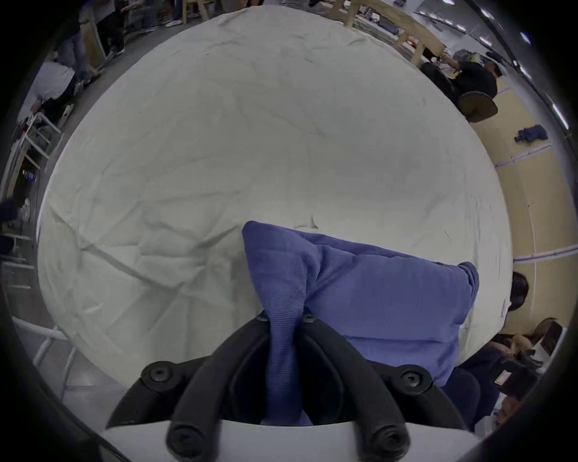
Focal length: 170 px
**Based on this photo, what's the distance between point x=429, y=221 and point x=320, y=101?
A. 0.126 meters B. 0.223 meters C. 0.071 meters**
B.

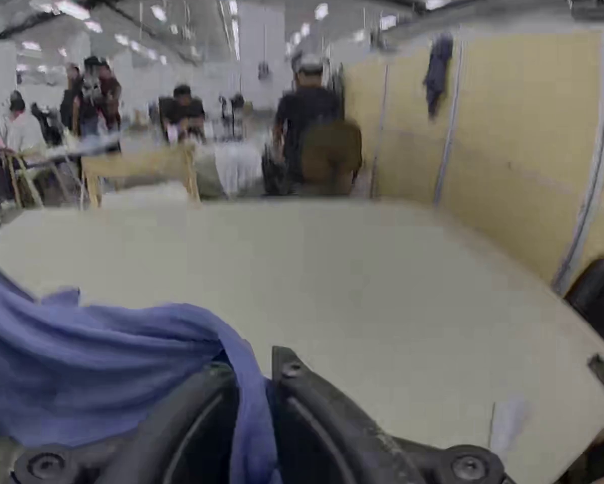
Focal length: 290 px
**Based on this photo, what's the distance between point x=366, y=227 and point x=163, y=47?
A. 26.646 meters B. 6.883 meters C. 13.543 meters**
B.

